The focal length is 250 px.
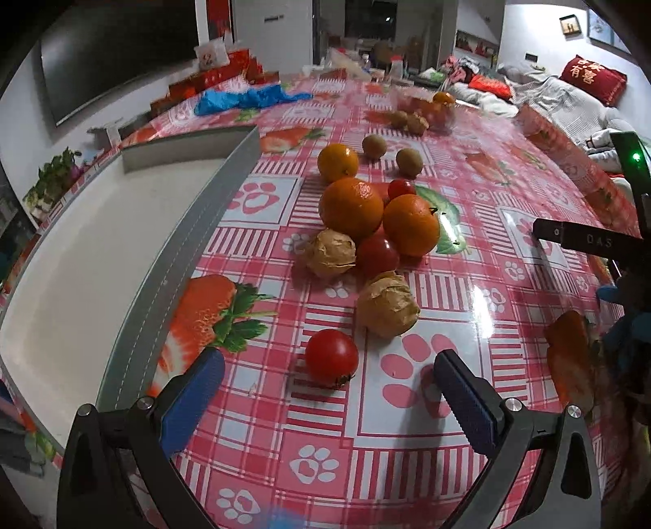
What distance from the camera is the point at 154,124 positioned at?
276 millimetres

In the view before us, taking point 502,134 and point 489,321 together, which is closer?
point 489,321

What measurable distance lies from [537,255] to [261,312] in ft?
0.709

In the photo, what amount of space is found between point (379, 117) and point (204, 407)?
1.329 feet

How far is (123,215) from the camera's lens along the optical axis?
0.180 metres

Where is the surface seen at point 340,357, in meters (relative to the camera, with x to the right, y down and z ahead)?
(0.005, 0.031, 0.097)

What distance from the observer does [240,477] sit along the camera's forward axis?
0.078m

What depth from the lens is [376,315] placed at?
0.361 feet

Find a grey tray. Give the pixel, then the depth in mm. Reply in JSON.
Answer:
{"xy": [171, 261], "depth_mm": 115}

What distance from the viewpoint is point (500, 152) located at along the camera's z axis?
0.943ft

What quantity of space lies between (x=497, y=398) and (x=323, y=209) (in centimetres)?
12.9

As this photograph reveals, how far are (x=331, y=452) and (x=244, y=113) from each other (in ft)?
1.532

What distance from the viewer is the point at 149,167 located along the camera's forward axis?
0.767 feet

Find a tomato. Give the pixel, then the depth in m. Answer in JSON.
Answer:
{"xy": [332, 357], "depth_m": 0.096}

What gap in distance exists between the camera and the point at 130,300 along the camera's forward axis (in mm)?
126

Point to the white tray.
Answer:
[81, 261]

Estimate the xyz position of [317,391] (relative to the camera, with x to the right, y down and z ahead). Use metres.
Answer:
(-0.005, 0.051, 0.105)

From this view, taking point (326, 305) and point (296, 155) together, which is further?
point (296, 155)

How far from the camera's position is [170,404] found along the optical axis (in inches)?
2.50

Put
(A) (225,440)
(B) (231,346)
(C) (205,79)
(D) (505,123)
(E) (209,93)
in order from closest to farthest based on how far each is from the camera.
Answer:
1. (A) (225,440)
2. (B) (231,346)
3. (E) (209,93)
4. (D) (505,123)
5. (C) (205,79)

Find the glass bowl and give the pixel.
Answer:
(423, 107)
